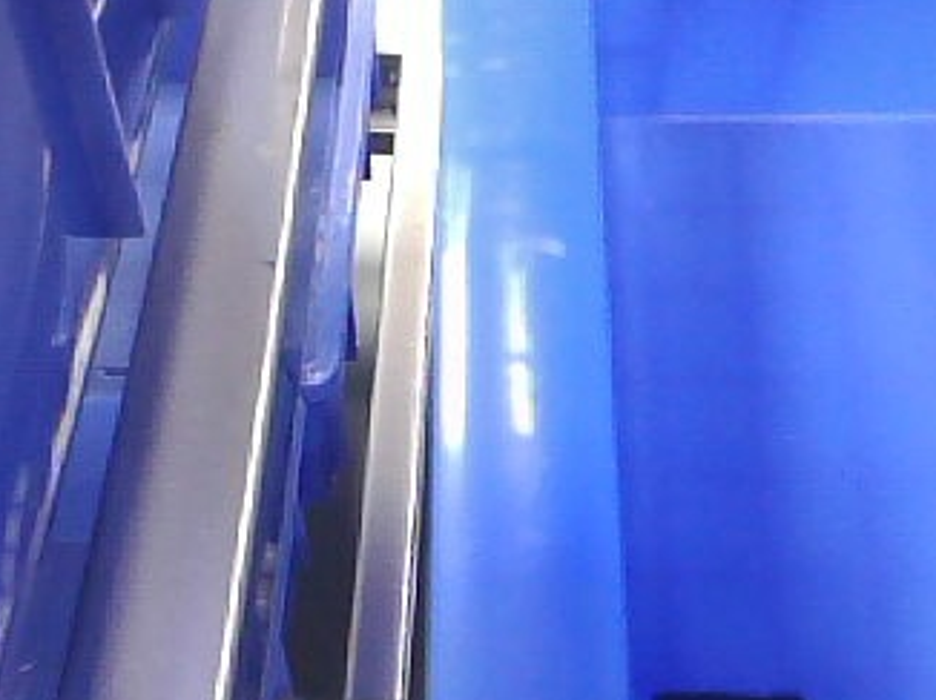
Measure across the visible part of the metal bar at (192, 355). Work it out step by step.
Real span ≈ 3.8 cm
Edges: (137, 344), (281, 374)
Apparent span = sqrt((281 - 137)^2 + (374 - 344)^2) = 147 px
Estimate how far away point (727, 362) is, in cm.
30.6
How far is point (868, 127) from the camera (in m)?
0.331
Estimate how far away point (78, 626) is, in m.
0.313
